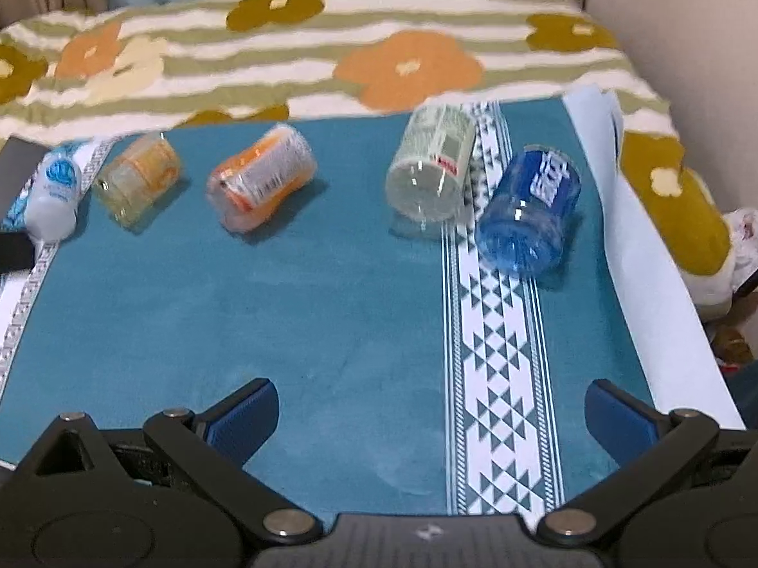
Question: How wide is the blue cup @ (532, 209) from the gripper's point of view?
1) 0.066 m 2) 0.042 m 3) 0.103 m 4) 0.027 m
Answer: 1

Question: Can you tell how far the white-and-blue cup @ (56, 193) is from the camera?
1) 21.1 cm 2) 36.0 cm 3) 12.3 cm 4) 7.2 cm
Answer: 2

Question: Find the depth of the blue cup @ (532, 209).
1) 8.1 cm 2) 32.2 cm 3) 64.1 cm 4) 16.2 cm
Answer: 2

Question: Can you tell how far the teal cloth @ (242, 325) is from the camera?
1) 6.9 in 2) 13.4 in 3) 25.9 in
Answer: 2

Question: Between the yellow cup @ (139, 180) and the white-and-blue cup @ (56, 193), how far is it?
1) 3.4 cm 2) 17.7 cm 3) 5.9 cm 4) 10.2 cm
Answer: 4

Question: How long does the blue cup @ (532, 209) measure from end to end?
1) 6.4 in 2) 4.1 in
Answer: 2

